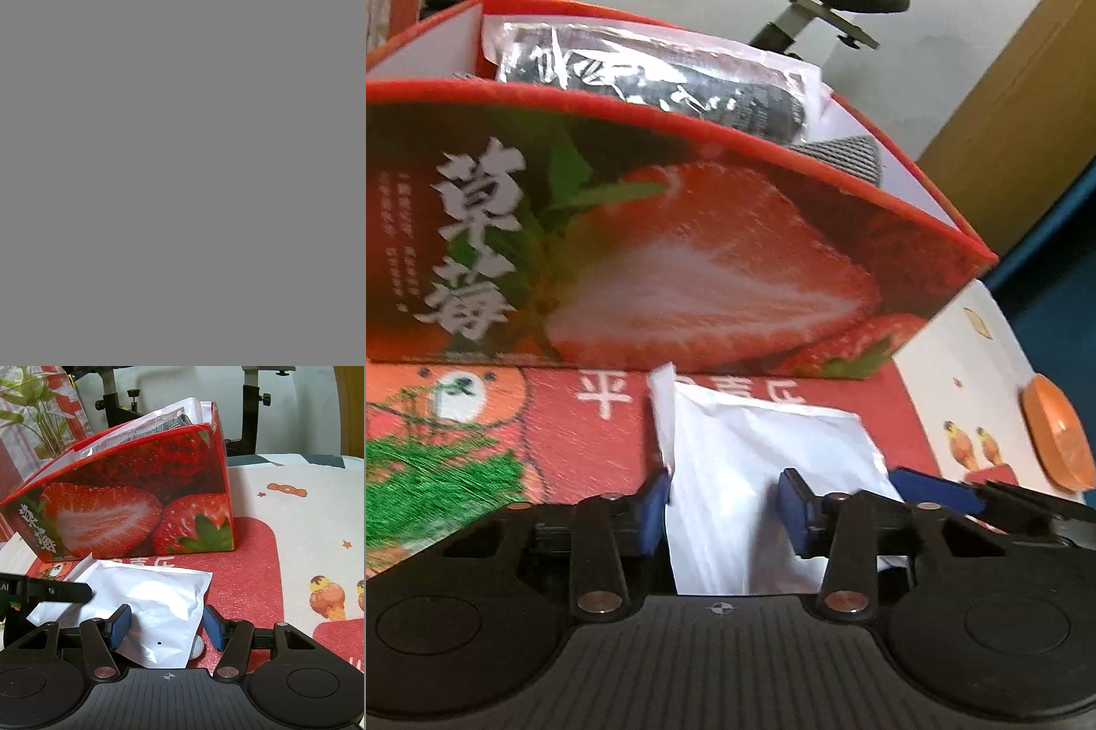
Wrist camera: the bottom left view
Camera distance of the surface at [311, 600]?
Estimated at 15 centimeters.

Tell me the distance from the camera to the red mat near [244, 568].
Around 19 centimeters.

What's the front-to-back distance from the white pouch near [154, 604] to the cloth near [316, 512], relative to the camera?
By about 5 centimeters.

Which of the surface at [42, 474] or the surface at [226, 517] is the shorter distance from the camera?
I'd say the surface at [226, 517].

